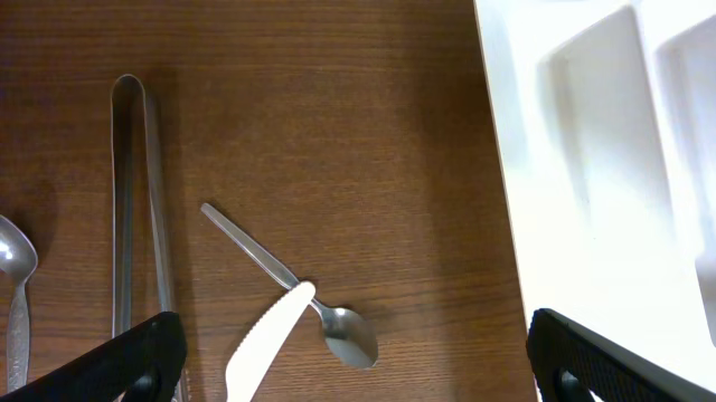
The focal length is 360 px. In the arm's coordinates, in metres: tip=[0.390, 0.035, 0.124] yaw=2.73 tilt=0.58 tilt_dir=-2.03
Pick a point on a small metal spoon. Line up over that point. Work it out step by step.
Small metal spoon: pixel (335, 328)
Where the gripper would land: (349, 281)
Offset right in the image ≈ -0.009 m
Offset up in the image ≈ -0.028 m
Image right, in the arm's axes = (cos(yaw), sin(yaw)) = (cos(2.73), sin(2.73)) = (-0.916, 0.400)
Image up, in the arm's axes = (-sin(yaw), cos(yaw)) = (-0.400, -0.916)
Move = offset right × image right + offset up × image up = -0.009 × (-0.916, 0.400) + (-0.028) × (-0.400, -0.916) = (0.019, 0.022) m
New position = tip + move = (0.390, 0.035) + (0.019, 0.022) = (0.409, 0.057) m
Distance to move = √(0.019² + 0.022²) = 0.029 m
Already lined up (within 0.02 m)? 0.029 ≥ 0.02, so no
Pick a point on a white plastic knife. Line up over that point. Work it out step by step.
White plastic knife: pixel (263, 352)
Where the gripper would land: (349, 281)
Offset right in the image ≈ -0.051 m
Offset up in the image ≈ -0.043 m
Image right, in the arm's axes = (cos(yaw), sin(yaw)) = (cos(2.73), sin(2.73)) = (-0.916, 0.400)
Image up, in the arm's axes = (-sin(yaw), cos(yaw)) = (-0.400, -0.916)
Move = offset right × image right + offset up × image up = -0.051 × (-0.916, 0.400) + (-0.043) × (-0.400, -0.916) = (0.064, 0.019) m
New position = tip + move = (0.390, 0.035) + (0.064, 0.019) = (0.454, 0.054) m
Distance to move = √(0.064² + 0.019²) = 0.067 m
Already lined up (within 0.02 m)? 0.067 ≥ 0.02, so no
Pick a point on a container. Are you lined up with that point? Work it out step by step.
Container: pixel (592, 168)
Where the gripper would land: (349, 281)
Offset right in the image ≈ 0.156 m
Offset up in the image ≈ 0.073 m
Image right, in the arm's axes = (cos(yaw), sin(yaw)) = (cos(2.73), sin(2.73)) = (-0.916, 0.400)
Image up, in the arm's axes = (-sin(yaw), cos(yaw)) = (-0.400, -0.916)
Move = offset right × image right + offset up × image up = 0.156 × (-0.916, 0.400) + 0.073 × (-0.400, -0.916) = (-0.172, -0.004) m
New position = tip + move = (0.390, 0.035) + (-0.172, -0.004) = (0.218, 0.031) m
Distance to move = √((-0.172)² + (-0.004)²) = 0.172 m
Lined up (within 0.02 m)? 0.172 ≥ 0.02, so no
